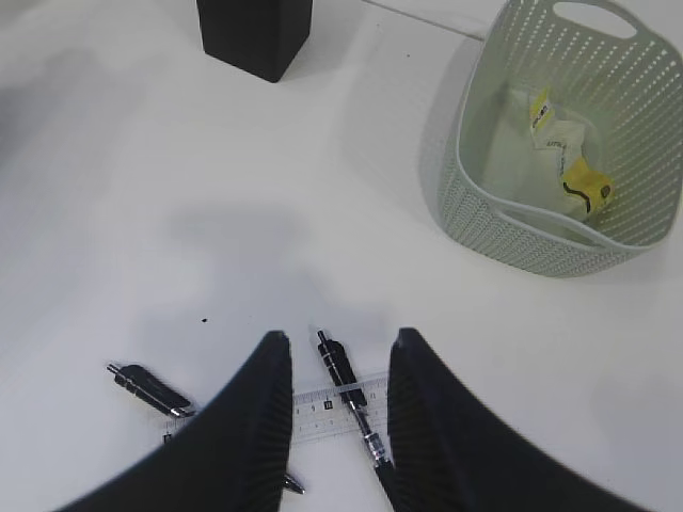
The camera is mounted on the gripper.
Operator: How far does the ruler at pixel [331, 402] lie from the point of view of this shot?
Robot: about 34.1 cm
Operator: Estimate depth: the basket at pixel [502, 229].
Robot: about 35.1 cm
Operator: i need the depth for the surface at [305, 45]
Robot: about 49.0 cm
